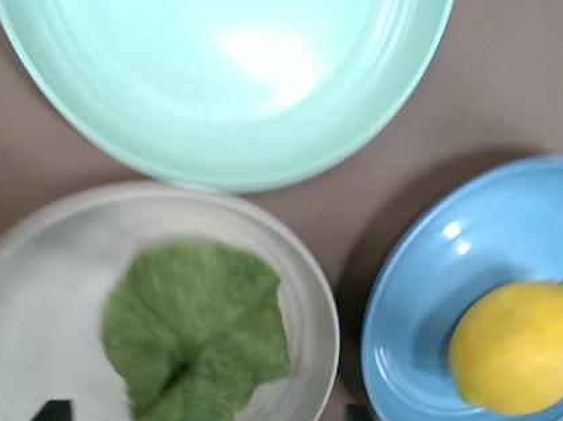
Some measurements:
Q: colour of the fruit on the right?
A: bright yellow
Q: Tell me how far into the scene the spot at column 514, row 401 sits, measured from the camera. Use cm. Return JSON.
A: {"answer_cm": 29.8}
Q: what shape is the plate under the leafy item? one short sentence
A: The plate is round.
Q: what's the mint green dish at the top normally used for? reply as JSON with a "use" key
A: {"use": "serving or holding food"}
